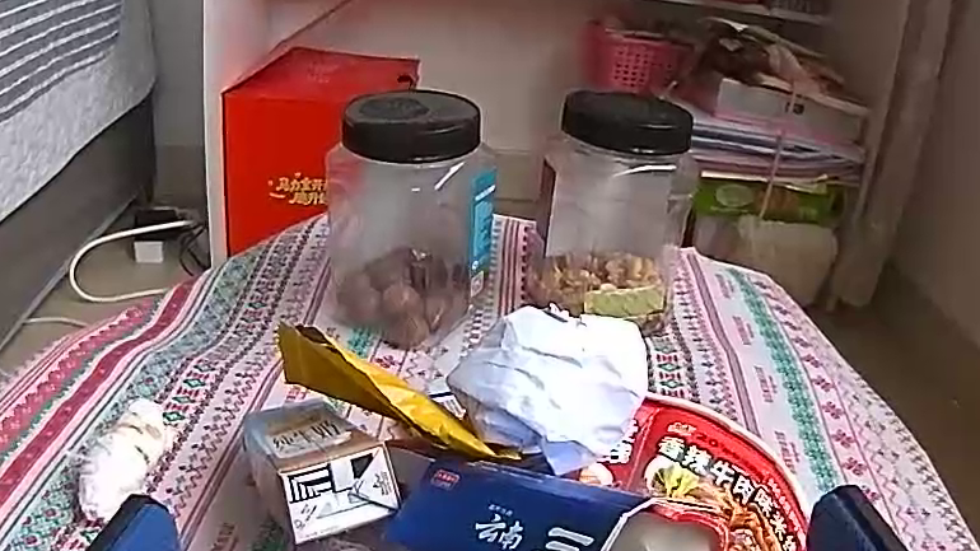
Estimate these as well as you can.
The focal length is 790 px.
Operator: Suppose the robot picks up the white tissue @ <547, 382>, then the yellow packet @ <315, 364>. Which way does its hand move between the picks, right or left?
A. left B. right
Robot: A. left
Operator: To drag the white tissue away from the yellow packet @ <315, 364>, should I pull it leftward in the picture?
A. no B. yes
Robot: A. no
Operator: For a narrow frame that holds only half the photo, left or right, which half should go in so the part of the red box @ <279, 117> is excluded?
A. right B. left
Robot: A. right
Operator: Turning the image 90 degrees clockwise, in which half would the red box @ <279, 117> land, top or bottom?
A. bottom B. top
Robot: B. top
